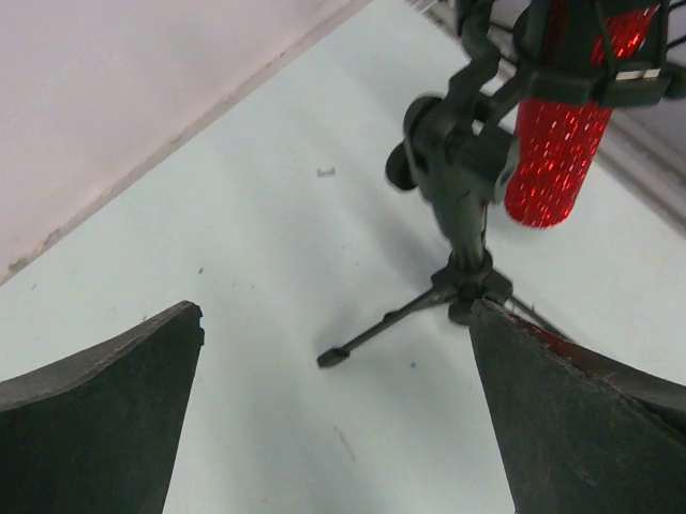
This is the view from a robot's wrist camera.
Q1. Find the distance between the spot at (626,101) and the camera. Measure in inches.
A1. 5.5 in.

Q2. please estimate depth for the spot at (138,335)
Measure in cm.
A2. 11.1 cm.

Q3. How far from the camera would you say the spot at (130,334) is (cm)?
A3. 11.2 cm.

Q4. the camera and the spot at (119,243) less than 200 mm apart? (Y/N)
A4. N.

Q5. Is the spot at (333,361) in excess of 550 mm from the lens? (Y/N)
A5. N.

